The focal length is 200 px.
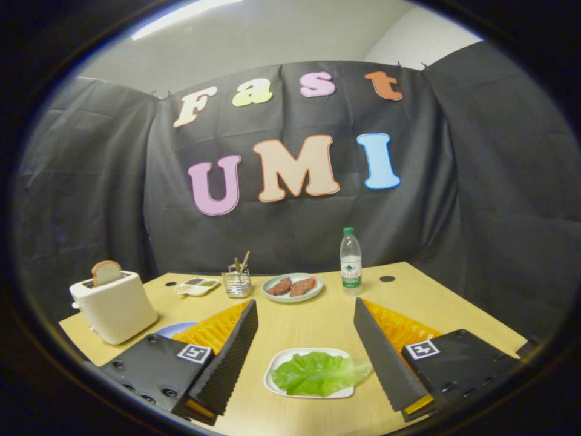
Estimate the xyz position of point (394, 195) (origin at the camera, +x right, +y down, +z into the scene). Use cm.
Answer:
(47.9, -12.3, 83.0)

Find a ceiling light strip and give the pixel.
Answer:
(183,13)

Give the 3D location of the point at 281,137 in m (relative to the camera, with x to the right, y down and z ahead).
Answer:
(-0.054, -0.456, 0.914)

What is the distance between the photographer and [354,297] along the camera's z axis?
1.727ft

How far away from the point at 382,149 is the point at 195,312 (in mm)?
1093

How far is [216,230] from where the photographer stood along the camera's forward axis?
962 mm

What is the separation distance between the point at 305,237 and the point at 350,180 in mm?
371

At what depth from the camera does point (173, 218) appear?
3.187 feet

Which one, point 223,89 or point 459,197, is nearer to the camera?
point 459,197

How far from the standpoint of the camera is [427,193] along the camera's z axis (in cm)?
78.0

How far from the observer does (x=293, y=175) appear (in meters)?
0.909

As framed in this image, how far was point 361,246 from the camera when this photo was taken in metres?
0.856

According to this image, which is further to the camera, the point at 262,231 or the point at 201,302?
the point at 262,231

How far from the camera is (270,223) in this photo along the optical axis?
93.2 cm

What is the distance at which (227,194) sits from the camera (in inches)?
37.57

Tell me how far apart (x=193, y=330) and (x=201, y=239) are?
97.0cm

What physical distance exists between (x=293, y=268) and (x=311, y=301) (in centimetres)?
38.7

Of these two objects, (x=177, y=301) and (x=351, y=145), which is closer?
(x=177, y=301)
